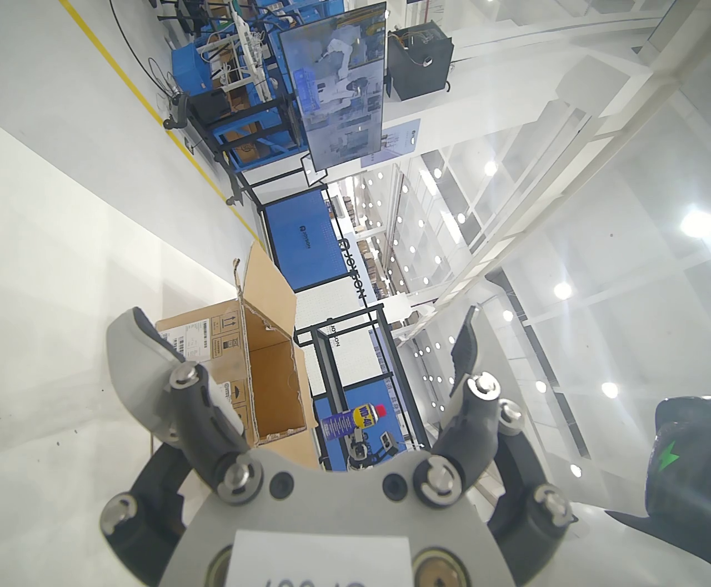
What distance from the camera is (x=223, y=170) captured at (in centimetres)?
304.5

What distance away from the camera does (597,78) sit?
11.219ft

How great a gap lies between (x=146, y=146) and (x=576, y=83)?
221.25 inches

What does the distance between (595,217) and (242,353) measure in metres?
7.22

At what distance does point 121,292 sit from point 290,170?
11.883 feet

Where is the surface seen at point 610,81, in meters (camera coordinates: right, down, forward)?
(3.919, -3.138, 3.356)

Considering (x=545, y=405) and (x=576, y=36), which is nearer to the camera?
(x=576, y=36)

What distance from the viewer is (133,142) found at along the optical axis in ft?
5.05

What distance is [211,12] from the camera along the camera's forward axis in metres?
3.05

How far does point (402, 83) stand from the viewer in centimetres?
328.1

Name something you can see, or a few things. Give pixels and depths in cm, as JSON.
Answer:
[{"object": "blue panel", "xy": [301, 249], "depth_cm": 389.6}, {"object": "cardboard box", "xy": [223, 340], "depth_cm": 42.7}]

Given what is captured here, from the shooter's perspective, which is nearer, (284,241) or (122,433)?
(122,433)

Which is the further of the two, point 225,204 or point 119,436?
point 225,204

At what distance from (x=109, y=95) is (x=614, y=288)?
25.624 feet

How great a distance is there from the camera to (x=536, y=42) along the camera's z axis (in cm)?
347.0

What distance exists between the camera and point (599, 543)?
0.32 m

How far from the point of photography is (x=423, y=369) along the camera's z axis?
6.86 m

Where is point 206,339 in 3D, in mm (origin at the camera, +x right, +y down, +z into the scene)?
(-218, 68, 431)
